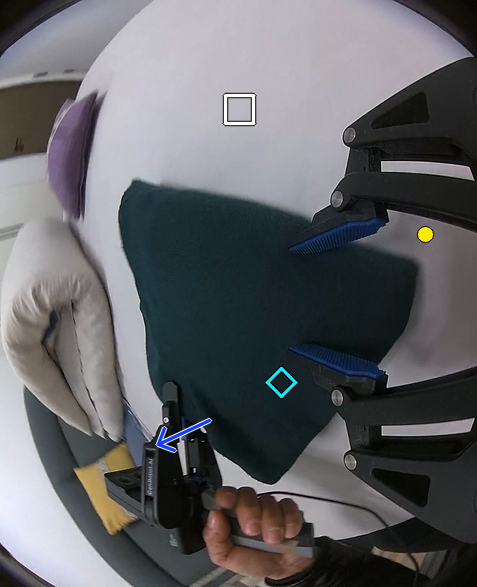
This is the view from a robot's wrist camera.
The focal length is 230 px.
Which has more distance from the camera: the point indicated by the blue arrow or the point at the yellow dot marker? The point indicated by the blue arrow
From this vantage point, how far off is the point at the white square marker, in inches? 6.5 inches
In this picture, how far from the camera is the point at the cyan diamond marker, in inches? 6.0 inches
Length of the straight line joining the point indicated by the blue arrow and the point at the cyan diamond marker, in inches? 5.1 inches
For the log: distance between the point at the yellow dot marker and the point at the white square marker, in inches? 7.6 inches
